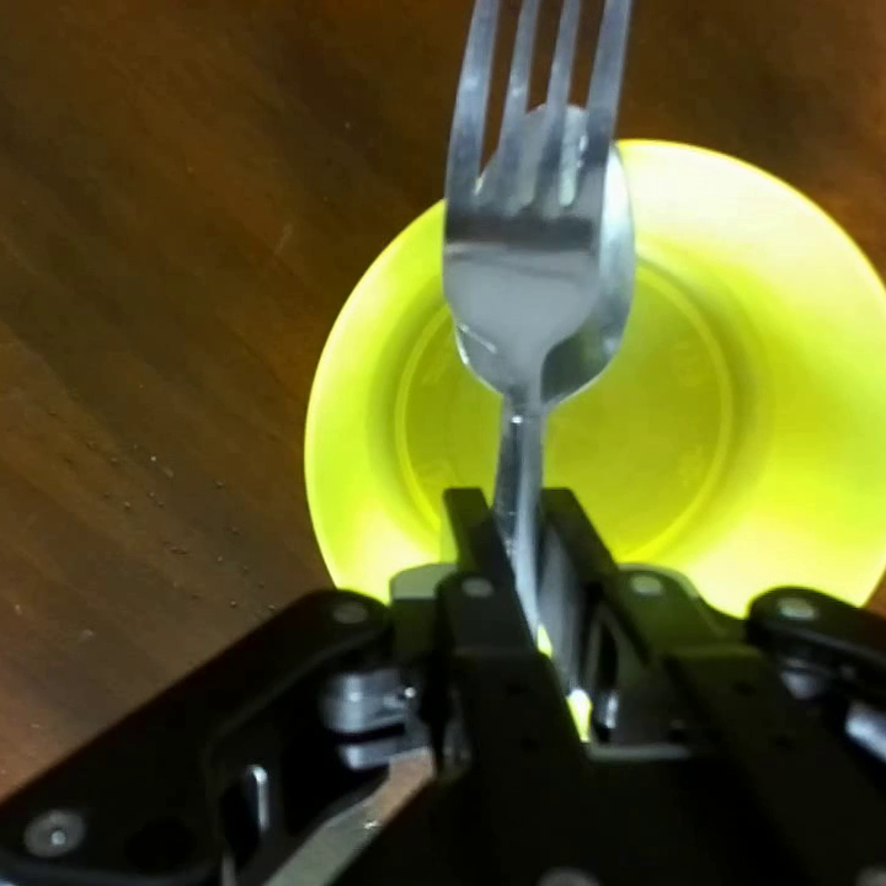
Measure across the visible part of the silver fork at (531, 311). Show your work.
Physical size ~ 3.4 cm
Opposite edges: (450, 311), (629, 311)
Size in the image = 629 - 450 = 179 px
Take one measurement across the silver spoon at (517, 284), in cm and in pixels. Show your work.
Physical size ~ 3.6 cm
Opposite edges: (443, 284), (633, 284)
Size in the image = 633 - 443 = 190 px
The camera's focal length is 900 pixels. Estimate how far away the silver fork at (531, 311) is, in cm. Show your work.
Distance = focal length * physical size / size in the image = 900 * 3.4 / 179 = 17.1 cm
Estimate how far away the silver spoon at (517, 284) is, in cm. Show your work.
Distance = focal length * physical size / size in the image = 900 * 3.6 / 190 = 17.1 cm
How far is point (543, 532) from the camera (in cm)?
16.1
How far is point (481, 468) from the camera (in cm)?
22.8
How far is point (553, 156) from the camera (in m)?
0.159
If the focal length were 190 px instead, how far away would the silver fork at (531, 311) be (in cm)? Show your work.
Distance = focal length * physical size / size in the image = 190 * 3.4 / 179 = 3.6 cm
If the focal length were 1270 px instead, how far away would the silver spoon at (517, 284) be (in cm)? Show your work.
Distance = focal length * physical size / size in the image = 1270 * 3.6 / 190 = 24.1 cm
